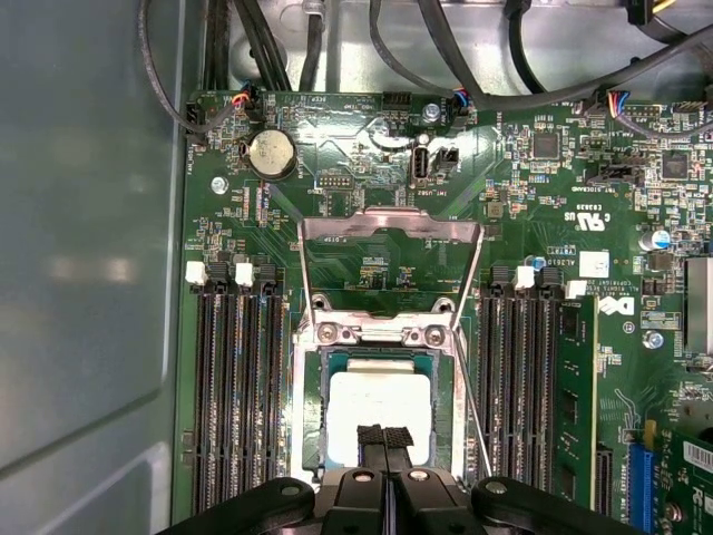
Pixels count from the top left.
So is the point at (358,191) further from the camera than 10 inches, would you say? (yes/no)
no
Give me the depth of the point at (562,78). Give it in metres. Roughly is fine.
Measured from the camera, the point at (562,78) is 0.21 metres away.
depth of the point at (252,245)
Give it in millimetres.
The point at (252,245) has a depth from the camera of 198 millimetres.
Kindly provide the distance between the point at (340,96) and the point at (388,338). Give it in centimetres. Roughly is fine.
The point at (388,338) lies at a distance from the point at (340,96) of about 11 centimetres.
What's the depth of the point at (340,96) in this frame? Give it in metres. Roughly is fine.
Along the camera's viewing axis, the point at (340,96) is 0.20 metres out.
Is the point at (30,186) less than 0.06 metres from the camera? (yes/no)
no
